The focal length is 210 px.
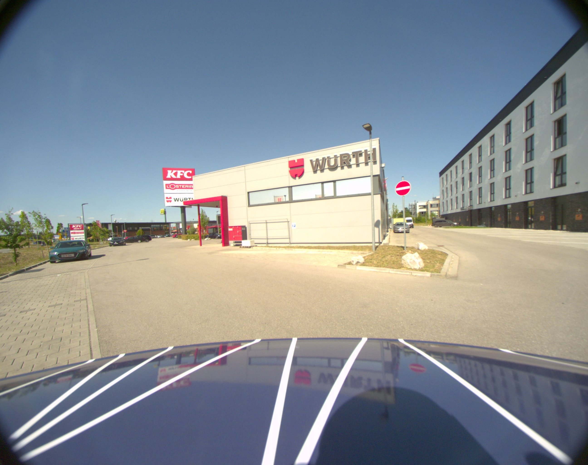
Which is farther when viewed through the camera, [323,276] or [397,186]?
[397,186]

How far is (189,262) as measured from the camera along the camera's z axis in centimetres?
1086

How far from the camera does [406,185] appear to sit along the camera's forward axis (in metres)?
8.14

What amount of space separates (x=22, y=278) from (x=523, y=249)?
2271 cm

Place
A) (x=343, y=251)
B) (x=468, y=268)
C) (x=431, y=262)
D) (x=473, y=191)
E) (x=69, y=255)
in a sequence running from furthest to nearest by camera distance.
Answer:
(x=473, y=191)
(x=69, y=255)
(x=343, y=251)
(x=431, y=262)
(x=468, y=268)

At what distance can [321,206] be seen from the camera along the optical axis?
1443 cm

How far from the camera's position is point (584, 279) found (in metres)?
4.80

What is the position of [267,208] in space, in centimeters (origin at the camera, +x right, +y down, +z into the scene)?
(-220, -205, 1630)

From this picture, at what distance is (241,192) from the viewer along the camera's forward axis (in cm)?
1732

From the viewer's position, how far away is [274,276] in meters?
6.88

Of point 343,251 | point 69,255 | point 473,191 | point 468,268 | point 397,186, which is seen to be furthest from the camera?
point 473,191

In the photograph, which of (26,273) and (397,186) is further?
(26,273)

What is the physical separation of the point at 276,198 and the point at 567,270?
31.4m

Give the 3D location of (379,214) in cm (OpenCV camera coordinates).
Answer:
(526, -129, 1294)

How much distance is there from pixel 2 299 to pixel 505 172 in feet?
130

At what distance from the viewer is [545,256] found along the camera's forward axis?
7598 mm

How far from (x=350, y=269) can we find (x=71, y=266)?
16.5 metres

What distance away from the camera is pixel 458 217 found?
42.7 metres

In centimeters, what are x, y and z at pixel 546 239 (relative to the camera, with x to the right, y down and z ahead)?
(1488, 28, 1221)

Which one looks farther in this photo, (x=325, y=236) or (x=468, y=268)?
(x=325, y=236)

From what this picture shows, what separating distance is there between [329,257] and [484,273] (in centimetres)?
537

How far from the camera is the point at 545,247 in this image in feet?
31.2

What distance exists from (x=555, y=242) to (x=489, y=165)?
24687 mm
